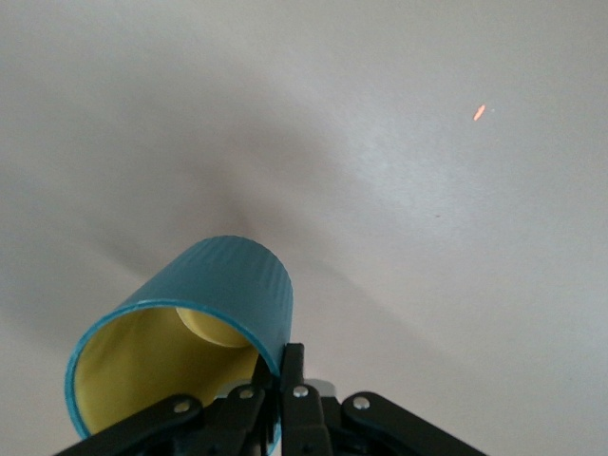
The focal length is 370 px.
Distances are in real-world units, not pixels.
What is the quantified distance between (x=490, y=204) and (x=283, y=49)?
18.5 centimetres

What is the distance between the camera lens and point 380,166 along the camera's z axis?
0.869 feet

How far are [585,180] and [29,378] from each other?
18.60 inches

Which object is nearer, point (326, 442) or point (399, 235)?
point (326, 442)

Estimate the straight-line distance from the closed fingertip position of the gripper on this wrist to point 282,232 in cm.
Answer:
12.8

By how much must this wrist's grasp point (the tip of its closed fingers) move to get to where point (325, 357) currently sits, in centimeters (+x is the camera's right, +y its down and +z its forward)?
(2.6, 4.6, 13.8)

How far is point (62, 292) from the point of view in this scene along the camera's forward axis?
294 millimetres

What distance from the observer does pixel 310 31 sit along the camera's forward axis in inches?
9.65

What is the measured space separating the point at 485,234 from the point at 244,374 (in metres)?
0.199

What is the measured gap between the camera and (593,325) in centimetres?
29.0

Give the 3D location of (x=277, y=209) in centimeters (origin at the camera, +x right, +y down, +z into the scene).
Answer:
(-2.1, -1.5, 27.4)

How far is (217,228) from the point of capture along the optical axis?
27.8 cm

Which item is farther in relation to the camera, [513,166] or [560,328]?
[560,328]

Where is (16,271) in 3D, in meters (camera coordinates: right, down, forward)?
(-0.231, 0.033, 0.291)

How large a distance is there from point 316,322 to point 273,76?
0.615 ft

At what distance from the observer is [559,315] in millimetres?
289

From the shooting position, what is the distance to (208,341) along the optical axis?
232 millimetres

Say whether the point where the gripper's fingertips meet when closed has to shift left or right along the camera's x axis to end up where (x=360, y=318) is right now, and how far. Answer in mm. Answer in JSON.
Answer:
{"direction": "right", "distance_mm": 54}

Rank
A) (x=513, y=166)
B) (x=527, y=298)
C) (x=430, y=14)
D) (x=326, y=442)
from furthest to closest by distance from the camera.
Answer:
1. (x=527, y=298)
2. (x=513, y=166)
3. (x=430, y=14)
4. (x=326, y=442)

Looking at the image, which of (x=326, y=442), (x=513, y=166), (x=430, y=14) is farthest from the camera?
(x=513, y=166)

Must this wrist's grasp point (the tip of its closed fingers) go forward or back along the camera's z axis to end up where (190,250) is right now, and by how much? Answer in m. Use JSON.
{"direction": "forward", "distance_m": 0.028}

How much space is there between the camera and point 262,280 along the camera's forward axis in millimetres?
170

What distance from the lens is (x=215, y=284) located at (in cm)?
14.5

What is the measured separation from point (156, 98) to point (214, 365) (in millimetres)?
185

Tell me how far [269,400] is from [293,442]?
0.043 metres

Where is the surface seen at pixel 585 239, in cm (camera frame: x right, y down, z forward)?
(21.0, 0.8, 27.4)

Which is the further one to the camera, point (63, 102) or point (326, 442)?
point (63, 102)
